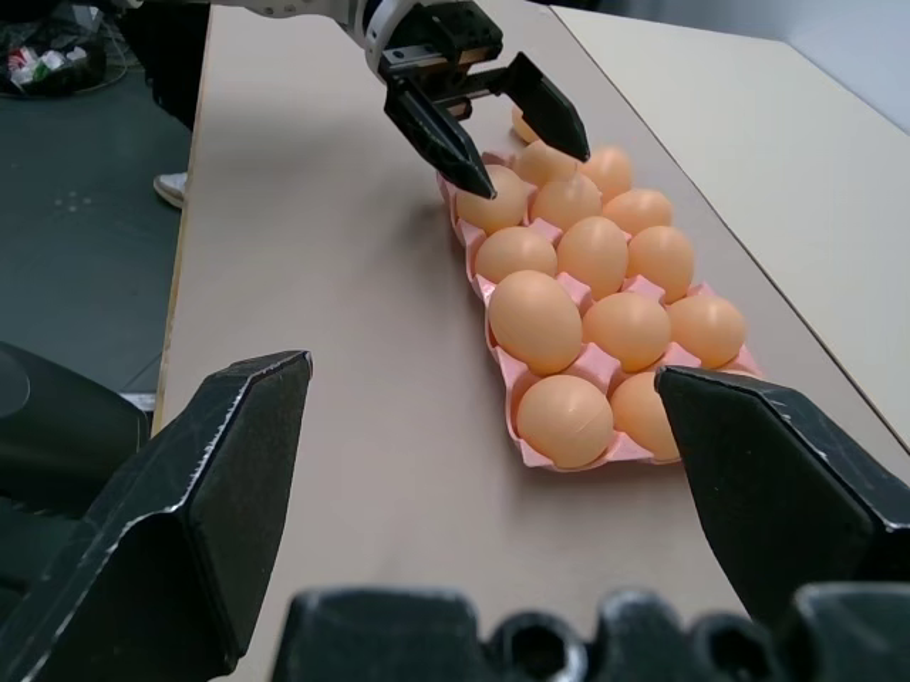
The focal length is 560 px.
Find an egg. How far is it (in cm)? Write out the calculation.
Location: (563, 418)
Edges: (527, 390), (605, 448)
Size in the image = sqrt((605 - 527)**2 + (448 - 390)**2) = 97 px
Physical size ~ 3.9 cm
Depth = focal length * physical size / size in the image = 560 * 3.9 / 97 = 22.5 cm
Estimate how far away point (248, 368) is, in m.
0.083
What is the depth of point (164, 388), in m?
0.243
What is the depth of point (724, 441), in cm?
8.1
